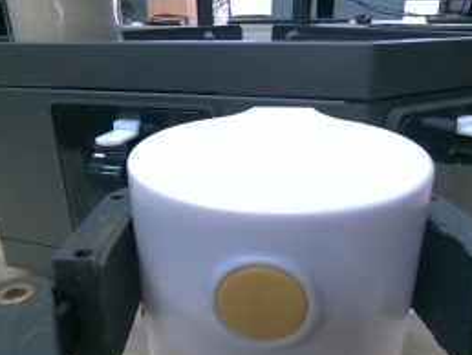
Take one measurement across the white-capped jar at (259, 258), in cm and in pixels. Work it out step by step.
Actual size: about 5.2 cm
Edge pixels: (141, 258), (416, 258)
Size in the image = 416 - 141 = 275 px
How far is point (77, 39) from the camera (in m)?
0.241
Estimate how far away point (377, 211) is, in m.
0.064
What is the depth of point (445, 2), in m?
1.596
